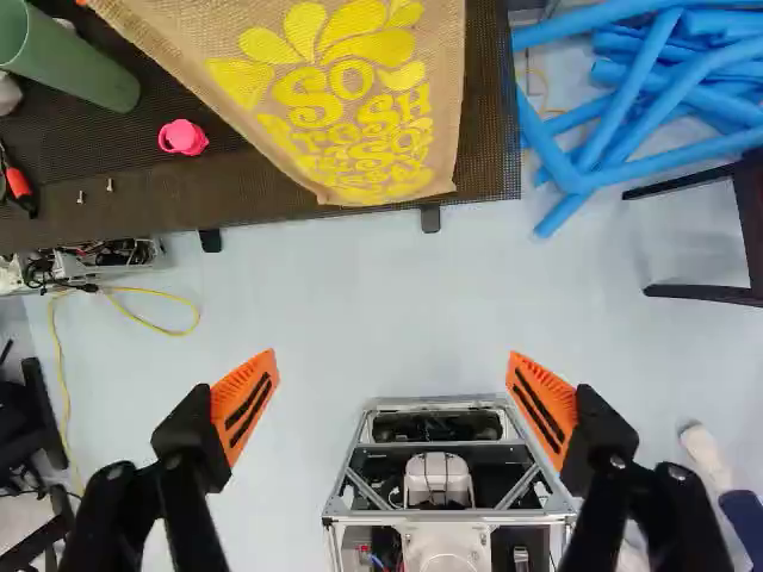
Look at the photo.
- Measured side to side, is the pink cap larger than 30 millimetres?
- yes
- In this picture, how far from the camera is the pink cap, in mm?
- about 440 millimetres
